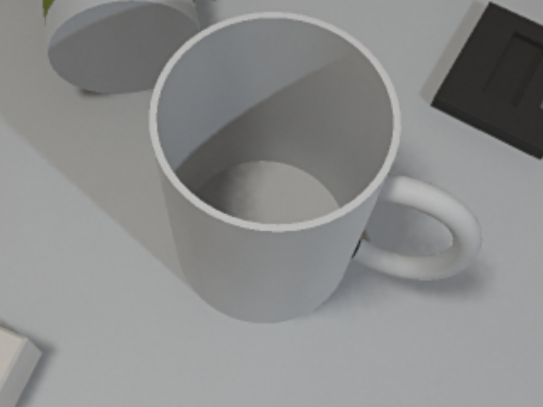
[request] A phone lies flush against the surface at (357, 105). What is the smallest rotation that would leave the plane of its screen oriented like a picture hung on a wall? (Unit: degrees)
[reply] 1
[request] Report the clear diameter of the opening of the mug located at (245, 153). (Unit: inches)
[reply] 3.0
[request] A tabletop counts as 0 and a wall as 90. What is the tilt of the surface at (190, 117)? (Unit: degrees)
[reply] 89
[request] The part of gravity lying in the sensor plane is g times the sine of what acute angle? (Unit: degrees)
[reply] 24
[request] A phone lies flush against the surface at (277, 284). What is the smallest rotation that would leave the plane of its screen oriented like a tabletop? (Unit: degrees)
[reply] 89
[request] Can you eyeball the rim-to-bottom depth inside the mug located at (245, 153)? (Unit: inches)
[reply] 4.2
